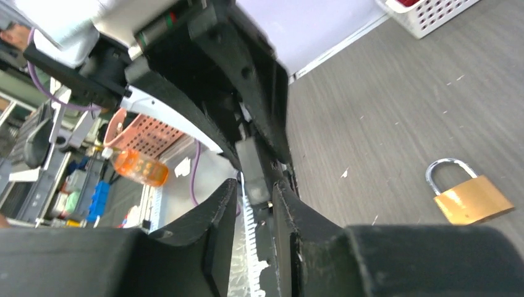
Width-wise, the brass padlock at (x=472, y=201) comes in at 7.1 cm.
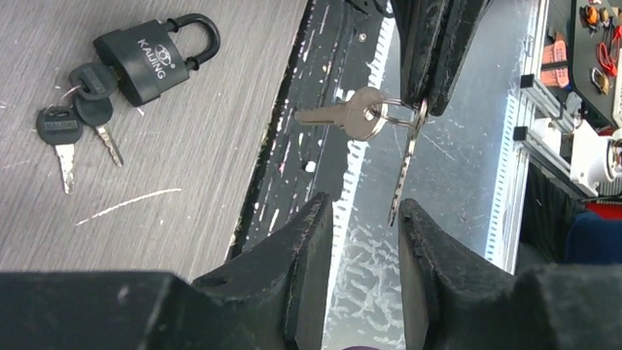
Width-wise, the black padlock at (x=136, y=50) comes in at 5.1 cm.
